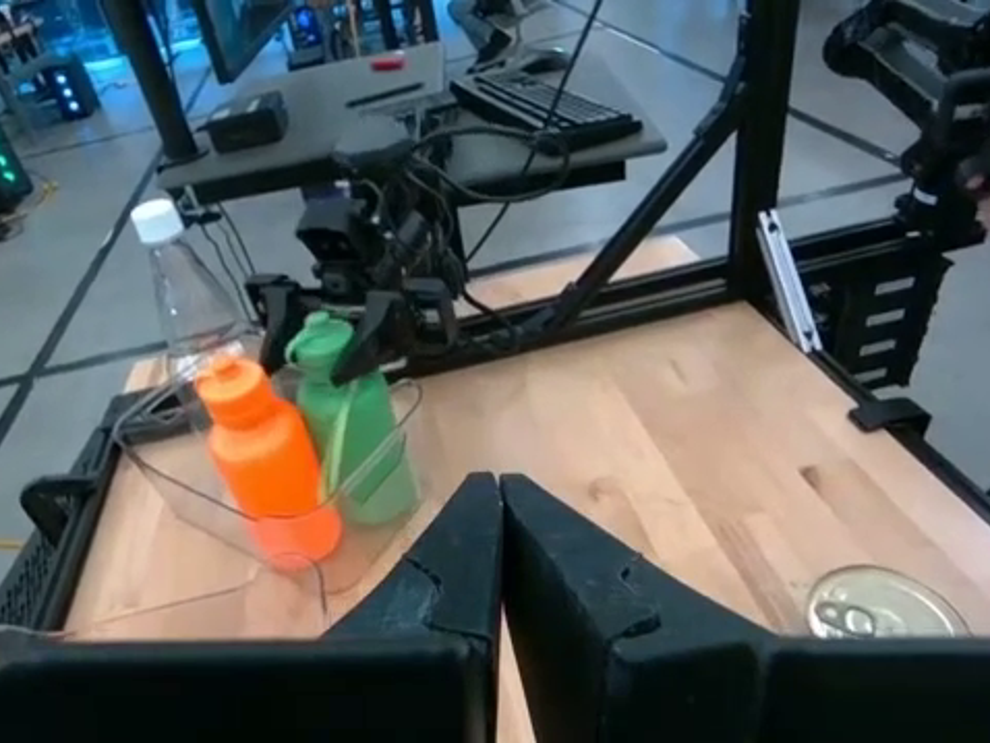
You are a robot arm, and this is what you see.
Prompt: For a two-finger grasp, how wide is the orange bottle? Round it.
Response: 7 centimetres

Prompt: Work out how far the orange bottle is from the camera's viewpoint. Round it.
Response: 48 centimetres

